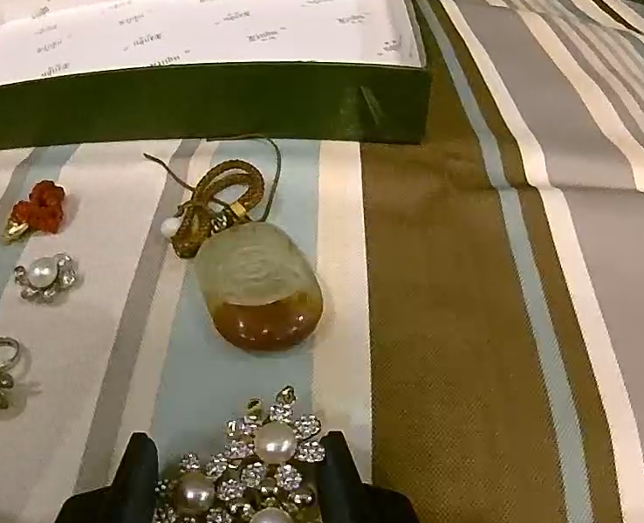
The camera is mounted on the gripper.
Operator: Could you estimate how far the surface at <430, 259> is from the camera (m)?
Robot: 0.172
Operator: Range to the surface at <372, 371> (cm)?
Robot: 14.3
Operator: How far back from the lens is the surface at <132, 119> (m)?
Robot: 0.212
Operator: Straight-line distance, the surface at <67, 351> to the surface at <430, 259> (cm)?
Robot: 11.7
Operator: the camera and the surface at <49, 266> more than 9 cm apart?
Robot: Yes.
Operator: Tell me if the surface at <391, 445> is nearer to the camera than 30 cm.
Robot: Yes.
